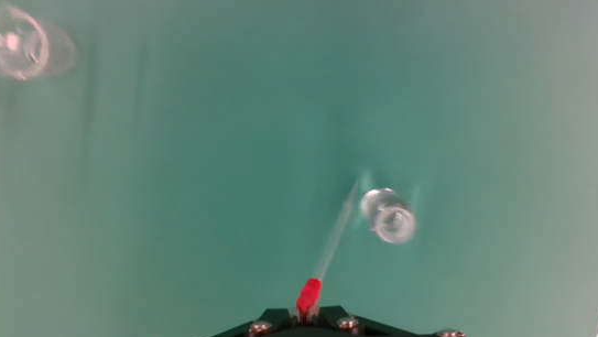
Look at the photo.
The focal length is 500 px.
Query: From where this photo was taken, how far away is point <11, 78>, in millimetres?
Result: 531 millimetres or so.
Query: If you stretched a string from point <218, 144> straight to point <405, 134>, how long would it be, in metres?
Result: Just about 0.205 metres.
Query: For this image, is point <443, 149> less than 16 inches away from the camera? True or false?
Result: false
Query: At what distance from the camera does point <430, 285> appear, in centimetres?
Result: Its depth is about 57.7 centimetres.
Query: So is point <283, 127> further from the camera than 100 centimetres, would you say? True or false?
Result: false
